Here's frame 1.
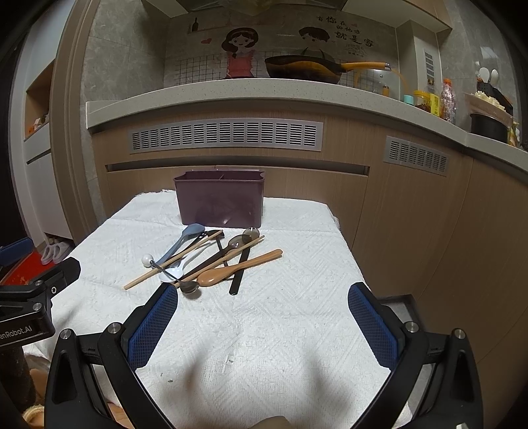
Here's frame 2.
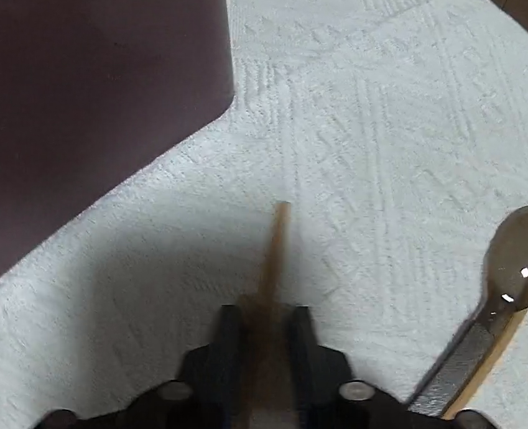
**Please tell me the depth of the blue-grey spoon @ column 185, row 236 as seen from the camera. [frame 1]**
0.362 meters

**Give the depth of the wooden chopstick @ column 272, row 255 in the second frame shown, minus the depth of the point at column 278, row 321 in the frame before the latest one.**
-0.091 meters

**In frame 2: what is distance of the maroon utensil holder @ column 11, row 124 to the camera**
0.084 meters

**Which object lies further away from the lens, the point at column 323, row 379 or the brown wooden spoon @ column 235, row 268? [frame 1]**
the brown wooden spoon @ column 235, row 268

